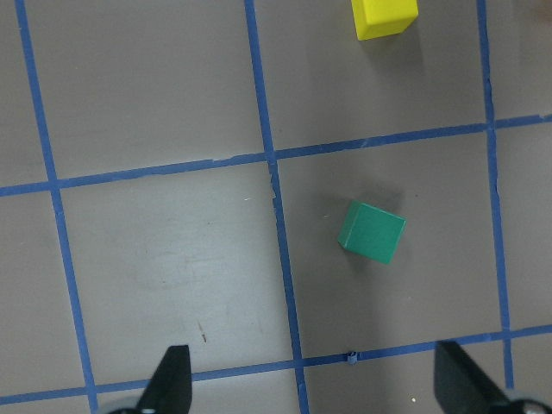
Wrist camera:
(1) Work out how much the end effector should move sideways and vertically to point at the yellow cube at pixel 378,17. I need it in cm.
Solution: 8.2 cm right, then 21.4 cm up
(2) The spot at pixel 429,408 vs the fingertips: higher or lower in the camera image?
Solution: lower
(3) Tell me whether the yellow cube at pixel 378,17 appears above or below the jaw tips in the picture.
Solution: above
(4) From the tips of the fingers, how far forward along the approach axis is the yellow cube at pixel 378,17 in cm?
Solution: 23.9 cm
